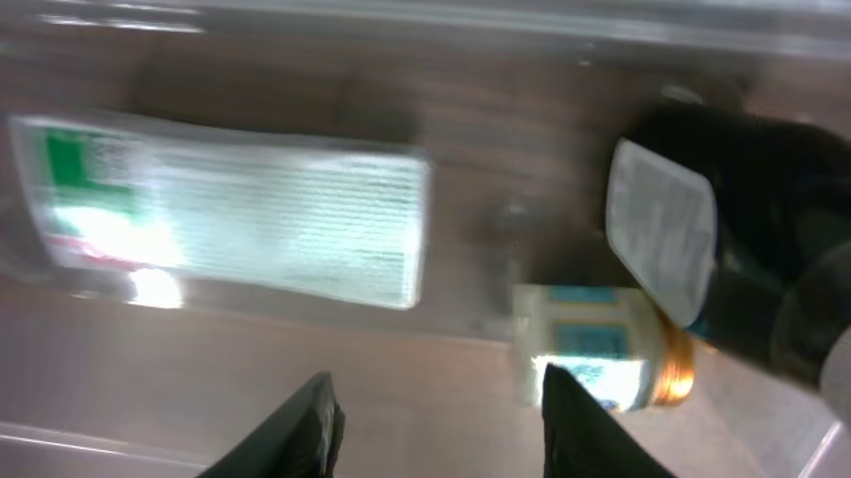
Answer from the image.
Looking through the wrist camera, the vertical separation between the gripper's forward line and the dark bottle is 4.3 cm up.
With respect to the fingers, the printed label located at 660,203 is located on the right.
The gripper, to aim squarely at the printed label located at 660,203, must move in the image up.
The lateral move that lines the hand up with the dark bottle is 5.8 cm right.
